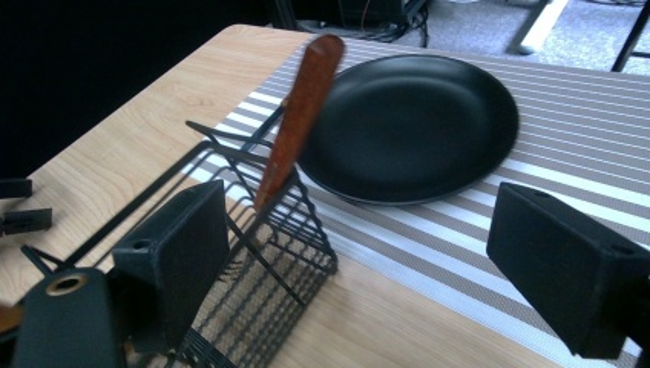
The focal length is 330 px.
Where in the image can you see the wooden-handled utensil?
[301, 115]

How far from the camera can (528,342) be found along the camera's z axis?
0.208 metres

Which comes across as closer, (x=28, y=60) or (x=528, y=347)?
(x=528, y=347)

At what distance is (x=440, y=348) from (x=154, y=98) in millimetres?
505

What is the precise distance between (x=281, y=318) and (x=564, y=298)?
0.213 m

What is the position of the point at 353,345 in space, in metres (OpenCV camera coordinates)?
(0.020, 0.112, 0.230)

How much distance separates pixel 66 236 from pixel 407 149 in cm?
37.3

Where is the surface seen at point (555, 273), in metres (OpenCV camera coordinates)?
(0.050, 0.019, 0.071)

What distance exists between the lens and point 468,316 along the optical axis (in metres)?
0.225

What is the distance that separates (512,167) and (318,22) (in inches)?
59.53

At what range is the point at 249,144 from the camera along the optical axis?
38.5 cm

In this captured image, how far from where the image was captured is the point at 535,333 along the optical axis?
0.691ft

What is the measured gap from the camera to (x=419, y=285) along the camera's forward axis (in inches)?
9.67

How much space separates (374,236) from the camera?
0.914 ft

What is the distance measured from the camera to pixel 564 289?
0.069m

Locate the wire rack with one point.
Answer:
[253, 253]

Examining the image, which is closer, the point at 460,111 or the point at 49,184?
the point at 460,111

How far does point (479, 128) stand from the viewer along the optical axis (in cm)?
31.3

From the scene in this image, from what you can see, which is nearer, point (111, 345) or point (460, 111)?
point (111, 345)
